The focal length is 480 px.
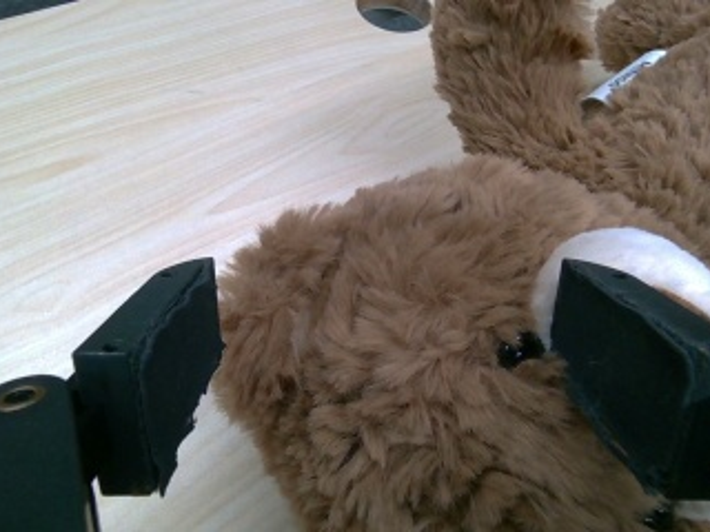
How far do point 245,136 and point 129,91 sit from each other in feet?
0.217

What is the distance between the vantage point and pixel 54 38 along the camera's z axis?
257 mm

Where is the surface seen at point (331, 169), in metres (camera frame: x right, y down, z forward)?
(-0.012, -0.047, 0.235)

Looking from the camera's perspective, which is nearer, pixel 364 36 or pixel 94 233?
pixel 94 233

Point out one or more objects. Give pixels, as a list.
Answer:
- small white label (624, 76)

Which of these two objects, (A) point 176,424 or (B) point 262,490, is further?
(B) point 262,490

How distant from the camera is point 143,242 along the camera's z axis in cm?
20.4

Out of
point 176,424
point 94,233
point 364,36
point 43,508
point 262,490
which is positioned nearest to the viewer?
point 43,508

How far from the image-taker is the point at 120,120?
0.768 ft

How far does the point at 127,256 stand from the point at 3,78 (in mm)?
130

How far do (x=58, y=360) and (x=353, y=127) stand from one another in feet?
0.558

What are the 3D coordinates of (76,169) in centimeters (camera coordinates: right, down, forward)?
(-12.8, -4.4, 21.7)

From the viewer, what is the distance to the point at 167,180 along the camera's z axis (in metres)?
0.220

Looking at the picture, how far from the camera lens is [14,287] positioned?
18.8cm

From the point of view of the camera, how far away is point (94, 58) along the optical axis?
25.3 cm

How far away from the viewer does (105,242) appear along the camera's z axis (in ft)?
0.662

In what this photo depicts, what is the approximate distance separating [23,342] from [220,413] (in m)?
0.081

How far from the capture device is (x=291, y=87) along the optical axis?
0.849ft
